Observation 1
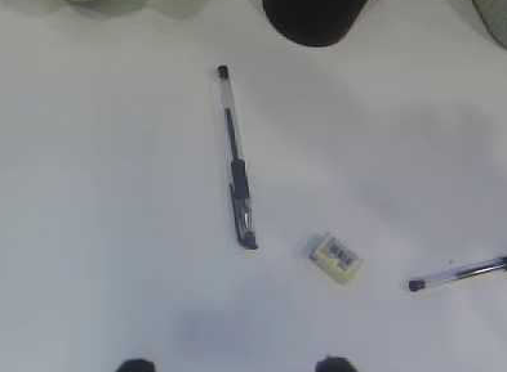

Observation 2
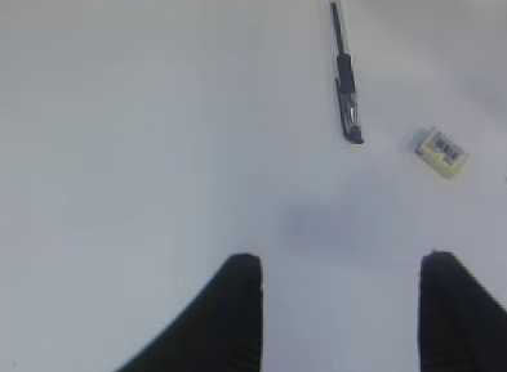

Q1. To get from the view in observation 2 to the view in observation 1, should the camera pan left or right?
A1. right

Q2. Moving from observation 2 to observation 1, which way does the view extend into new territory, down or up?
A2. up

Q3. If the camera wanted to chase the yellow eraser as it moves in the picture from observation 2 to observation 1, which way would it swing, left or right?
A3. left

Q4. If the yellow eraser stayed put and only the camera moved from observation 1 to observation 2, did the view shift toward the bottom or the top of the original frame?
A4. the bottom

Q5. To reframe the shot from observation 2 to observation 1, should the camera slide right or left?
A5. right

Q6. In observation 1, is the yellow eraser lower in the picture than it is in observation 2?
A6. yes

